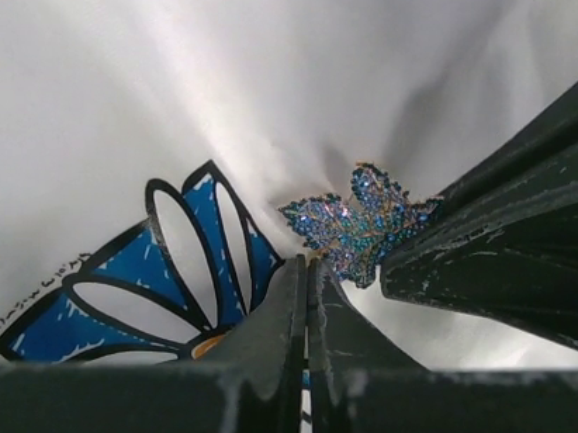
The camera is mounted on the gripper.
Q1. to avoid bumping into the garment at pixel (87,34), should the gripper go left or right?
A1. right

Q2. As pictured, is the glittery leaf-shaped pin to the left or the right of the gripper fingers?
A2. right

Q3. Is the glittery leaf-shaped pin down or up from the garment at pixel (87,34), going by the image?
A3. down

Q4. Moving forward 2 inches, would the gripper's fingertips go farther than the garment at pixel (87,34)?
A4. yes

